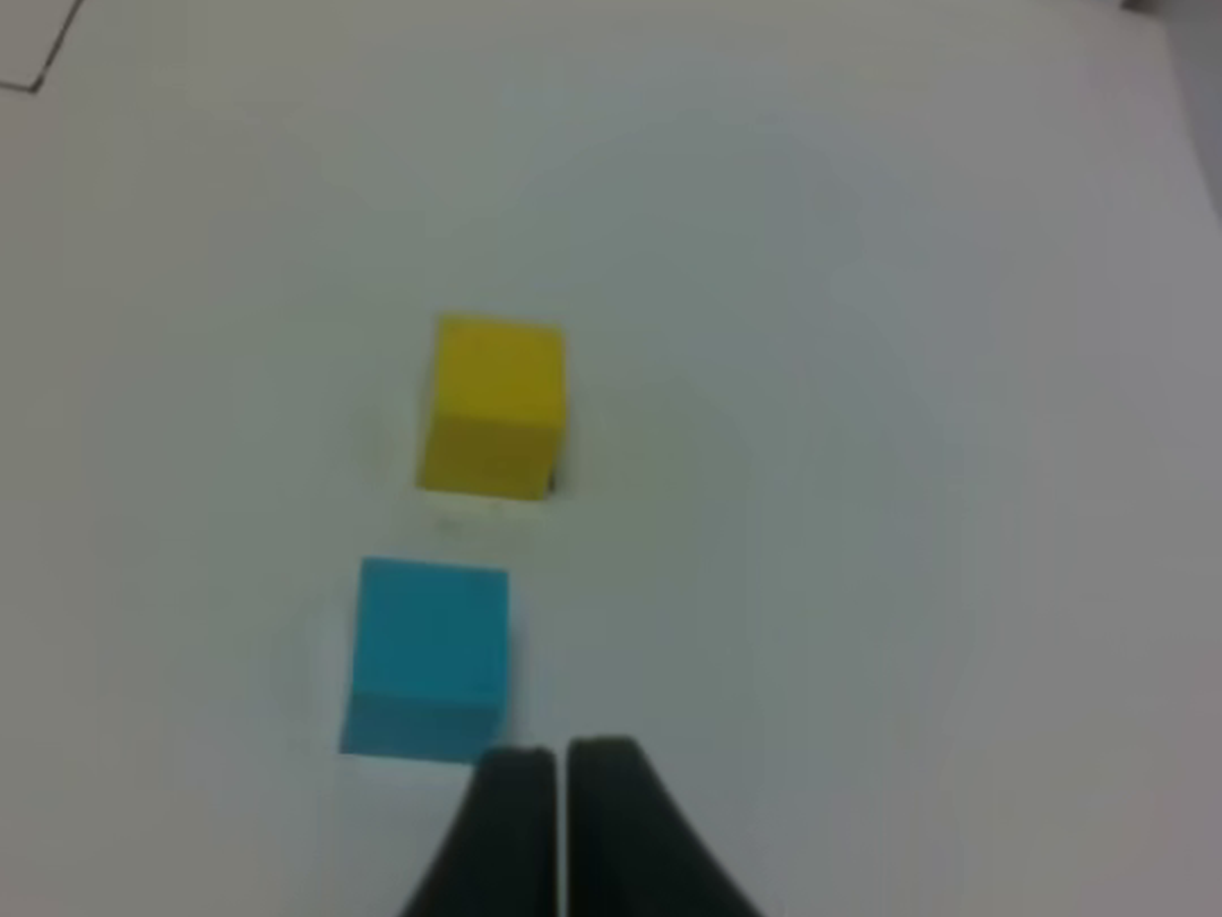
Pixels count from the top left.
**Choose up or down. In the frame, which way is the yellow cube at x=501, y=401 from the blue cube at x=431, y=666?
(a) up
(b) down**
a

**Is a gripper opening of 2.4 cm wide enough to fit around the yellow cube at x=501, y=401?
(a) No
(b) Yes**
a

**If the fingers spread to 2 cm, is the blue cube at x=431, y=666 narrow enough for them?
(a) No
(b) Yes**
a

